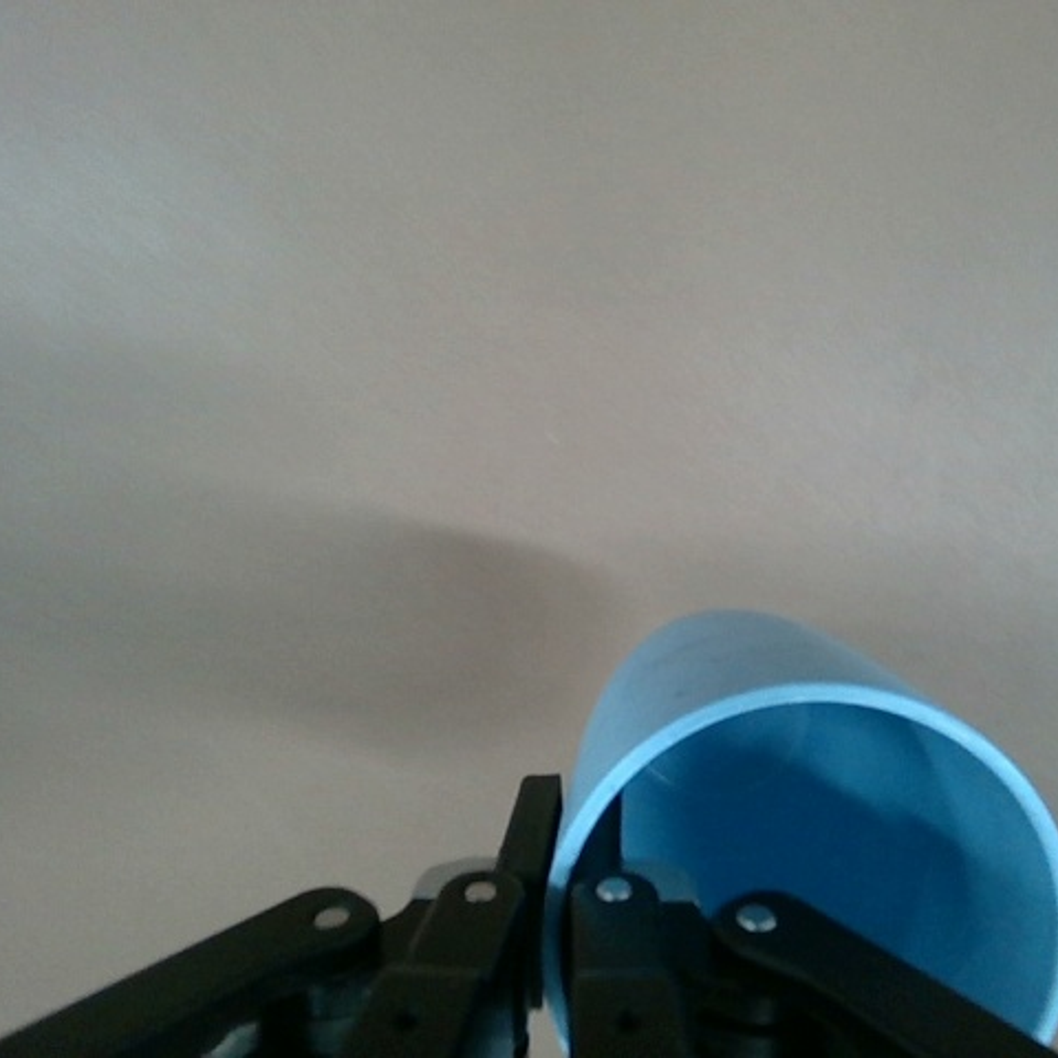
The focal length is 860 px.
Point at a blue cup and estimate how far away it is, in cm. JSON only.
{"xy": [774, 761], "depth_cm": 23.0}
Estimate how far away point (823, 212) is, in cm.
28.4
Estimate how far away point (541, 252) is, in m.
0.277
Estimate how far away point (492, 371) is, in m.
0.281
